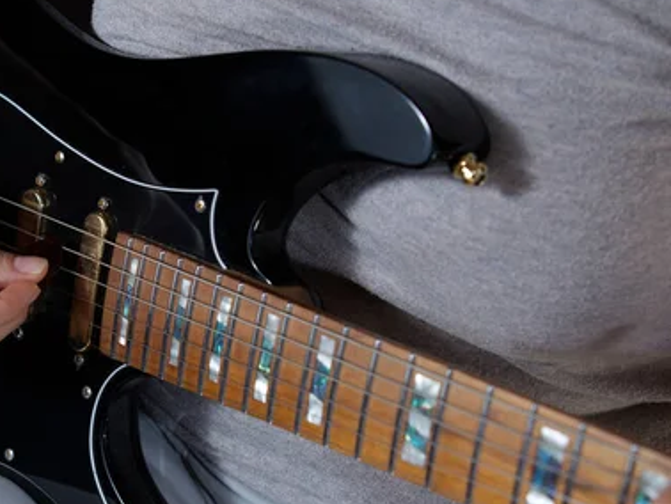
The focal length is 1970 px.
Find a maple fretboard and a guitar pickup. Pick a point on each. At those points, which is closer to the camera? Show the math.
Maple fretboard: pixel (375, 400), depth ≈ 93.2 cm
Guitar pickup: pixel (89, 279), depth ≈ 106.3 cm
Compare the depths: 93.2 < 106.3
Answer: maple fretboard
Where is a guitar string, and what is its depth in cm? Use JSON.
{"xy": [373, 419], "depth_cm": 93.6}
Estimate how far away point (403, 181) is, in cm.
97.0
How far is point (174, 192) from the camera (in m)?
1.023
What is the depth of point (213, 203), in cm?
100.8
